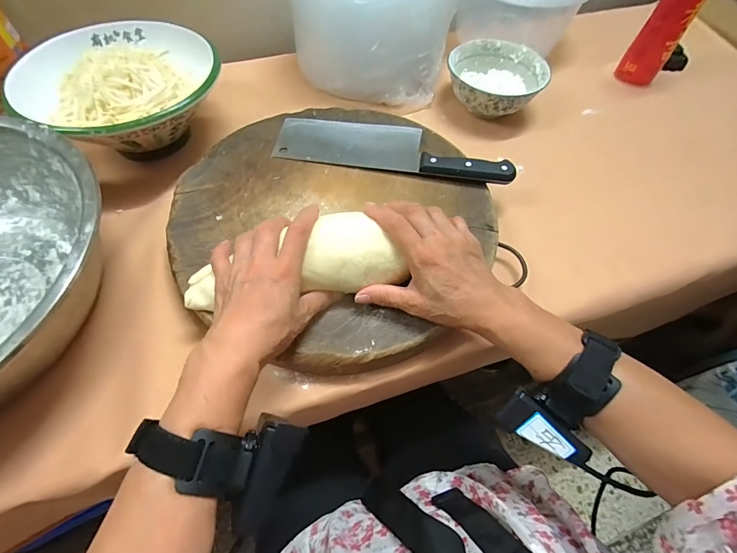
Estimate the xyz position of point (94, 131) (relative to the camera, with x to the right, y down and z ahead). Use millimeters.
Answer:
(-285, -151, 376)

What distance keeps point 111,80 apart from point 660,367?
150.1 centimetres

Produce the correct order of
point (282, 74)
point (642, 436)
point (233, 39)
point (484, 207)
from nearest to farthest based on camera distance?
point (642, 436) < point (484, 207) < point (282, 74) < point (233, 39)

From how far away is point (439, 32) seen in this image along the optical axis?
536mm

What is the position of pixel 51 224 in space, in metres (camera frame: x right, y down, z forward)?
(-0.369, -0.061, 0.421)

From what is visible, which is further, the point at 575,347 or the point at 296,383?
the point at 296,383

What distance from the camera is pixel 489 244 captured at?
39.0 cm

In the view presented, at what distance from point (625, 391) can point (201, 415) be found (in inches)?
11.65

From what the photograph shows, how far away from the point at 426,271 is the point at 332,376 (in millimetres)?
138

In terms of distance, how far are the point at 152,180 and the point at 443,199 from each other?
1.266 ft

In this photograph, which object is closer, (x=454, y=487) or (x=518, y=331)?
(x=518, y=331)

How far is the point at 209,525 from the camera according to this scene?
0.218m

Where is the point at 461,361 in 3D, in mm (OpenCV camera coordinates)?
(88, 81, 343)

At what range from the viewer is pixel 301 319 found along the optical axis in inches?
11.67

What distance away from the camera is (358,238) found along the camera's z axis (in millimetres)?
317

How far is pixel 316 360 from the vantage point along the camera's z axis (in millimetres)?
320

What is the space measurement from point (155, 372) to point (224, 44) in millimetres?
654

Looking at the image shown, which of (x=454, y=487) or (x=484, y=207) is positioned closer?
(x=454, y=487)

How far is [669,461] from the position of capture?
244mm

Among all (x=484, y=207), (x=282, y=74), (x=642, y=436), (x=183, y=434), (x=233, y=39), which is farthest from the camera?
(x=233, y=39)

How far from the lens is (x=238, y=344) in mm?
255

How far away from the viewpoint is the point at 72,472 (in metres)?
0.306

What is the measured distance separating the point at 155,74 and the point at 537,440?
559 mm
